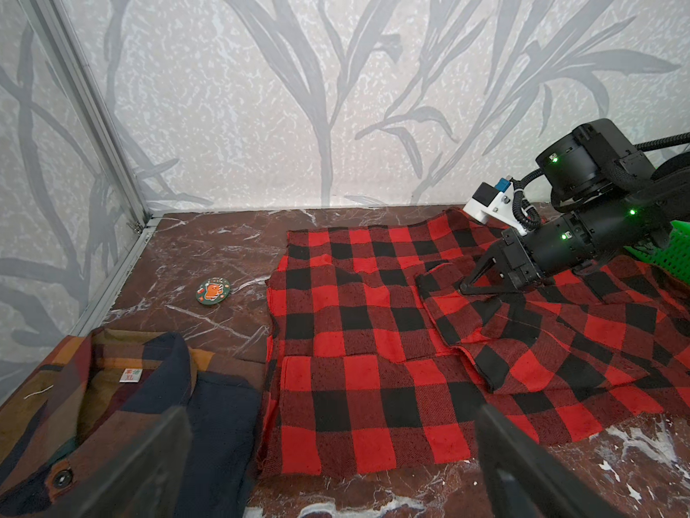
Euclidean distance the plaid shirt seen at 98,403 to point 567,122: 0.874 metres
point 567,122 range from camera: 0.614 metres
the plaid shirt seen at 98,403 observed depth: 0.281 metres
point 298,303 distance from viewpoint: 0.415 metres
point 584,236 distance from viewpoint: 0.335 metres
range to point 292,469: 0.253 metres
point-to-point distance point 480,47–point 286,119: 0.355 metres
